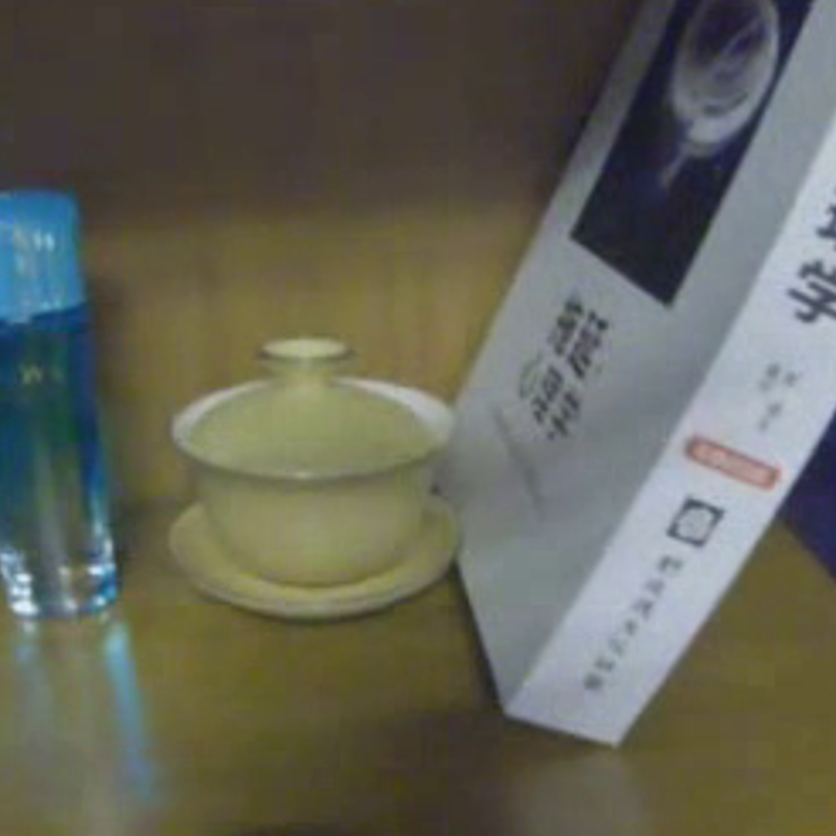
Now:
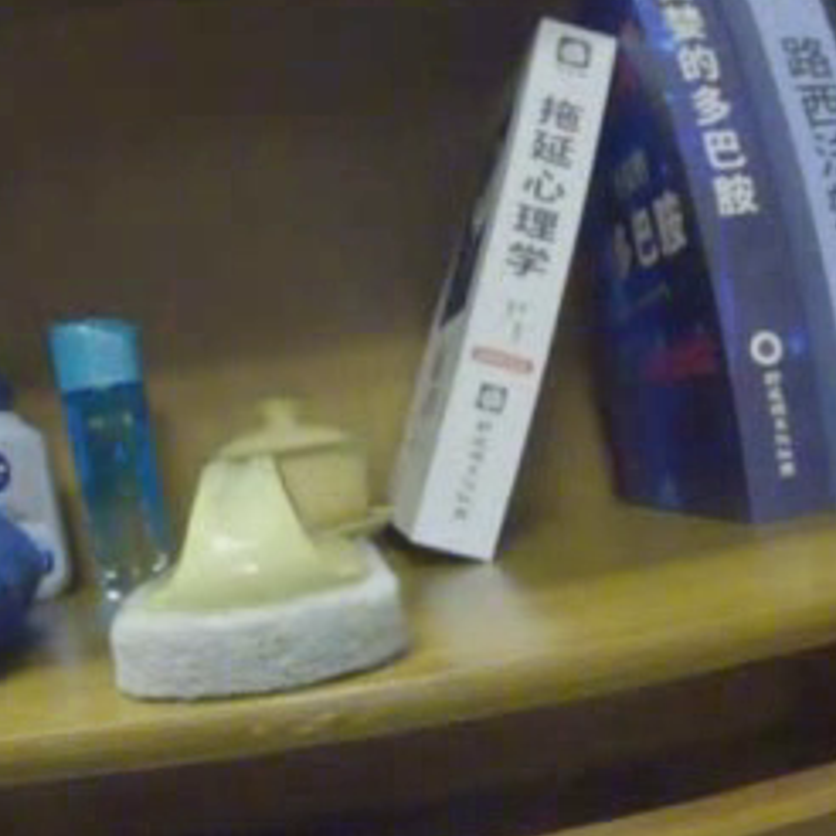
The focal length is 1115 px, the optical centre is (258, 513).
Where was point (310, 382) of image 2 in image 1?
[339, 263]
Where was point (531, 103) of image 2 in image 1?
out of view
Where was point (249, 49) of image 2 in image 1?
out of view
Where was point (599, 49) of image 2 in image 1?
out of view
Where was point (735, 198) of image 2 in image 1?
out of view
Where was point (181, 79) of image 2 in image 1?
out of view
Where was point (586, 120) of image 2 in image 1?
out of view
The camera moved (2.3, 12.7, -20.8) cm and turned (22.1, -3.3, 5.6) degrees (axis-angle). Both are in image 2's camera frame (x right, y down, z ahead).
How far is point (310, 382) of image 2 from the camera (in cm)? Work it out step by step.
Match in image 1: (339, 263)
Lens distortion: too large to triangulate
Depth by eye ~ 58.9 cm
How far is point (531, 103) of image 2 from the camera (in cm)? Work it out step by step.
Match in image 1: out of view, so can't triangulate
Depth by eye ~ 40.8 cm
